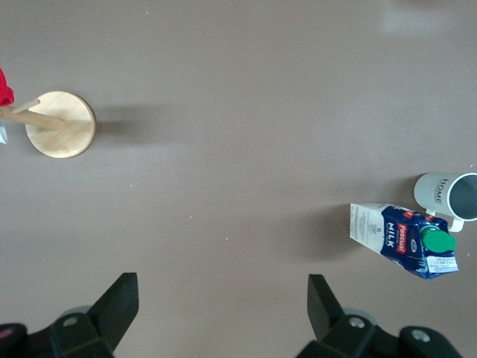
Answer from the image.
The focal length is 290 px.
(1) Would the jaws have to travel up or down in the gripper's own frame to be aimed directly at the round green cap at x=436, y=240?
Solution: down
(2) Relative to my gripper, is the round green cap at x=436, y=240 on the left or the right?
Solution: right
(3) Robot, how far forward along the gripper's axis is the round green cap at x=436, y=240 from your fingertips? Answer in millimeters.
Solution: roughly 213 millimeters
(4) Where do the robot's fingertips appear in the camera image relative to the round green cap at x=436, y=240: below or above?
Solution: below
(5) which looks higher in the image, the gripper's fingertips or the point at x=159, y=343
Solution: the gripper's fingertips
